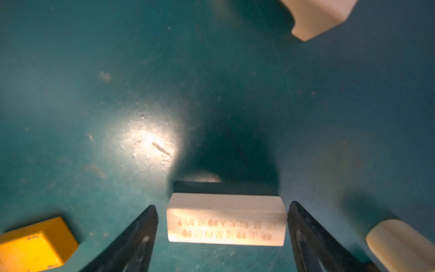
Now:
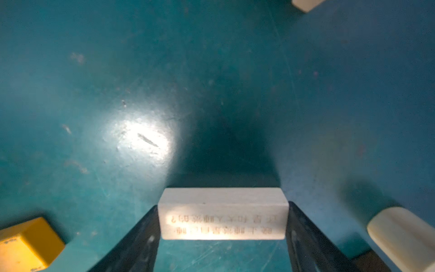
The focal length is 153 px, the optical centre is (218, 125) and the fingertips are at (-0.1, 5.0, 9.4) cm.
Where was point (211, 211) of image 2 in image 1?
[215, 216]
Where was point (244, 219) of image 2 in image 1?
[246, 225]
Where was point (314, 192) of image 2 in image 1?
[313, 202]
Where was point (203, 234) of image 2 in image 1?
[207, 237]
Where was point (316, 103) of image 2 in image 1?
[314, 119]
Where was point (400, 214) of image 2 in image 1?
[398, 227]
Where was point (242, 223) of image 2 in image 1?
[244, 228]
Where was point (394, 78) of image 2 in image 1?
[386, 98]
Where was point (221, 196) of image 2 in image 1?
[225, 202]
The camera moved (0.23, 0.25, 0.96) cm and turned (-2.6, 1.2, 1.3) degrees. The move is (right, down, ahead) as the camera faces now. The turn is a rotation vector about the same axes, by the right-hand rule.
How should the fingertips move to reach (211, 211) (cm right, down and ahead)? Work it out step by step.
In image 1: (215, 216)
Lens distortion: small
With the camera's turn undone = (215, 216) rotated by (2.6, -1.2, -1.3) degrees = (214, 207)
Shift in y = 207 − 211 = -4 px, too small to triangulate
Estimated depth ≈ 7.9 cm
Right of the camera ≈ -0.4 cm
Down from the camera ≈ 4.2 cm
From the fingertips = (right, down, depth) − fingertips = (-0.4, 4.2, 7.9) − (-0.1, 5.0, 9.4) = (-0.3, -0.8, -1.5) cm
Would closing now pinch that exact spot? maybe
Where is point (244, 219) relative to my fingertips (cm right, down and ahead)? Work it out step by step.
In image 1: (246, 225)
Lens distortion: small
With the camera's turn undone = (246, 225) rotated by (2.6, -1.2, -1.3) degrees = (244, 214)
Shift in y = 214 − 219 = -5 px, too small to triangulate
Estimated depth ≈ 8.0 cm
Right of the camera ≈ 1.4 cm
Down from the camera ≈ 4.6 cm
From the fingertips = (right, down, depth) − fingertips = (1.4, 4.6, 8.0) − (-0.1, 5.0, 9.4) = (1.5, -0.4, -1.4) cm
Would closing now pinch that exact spot? maybe
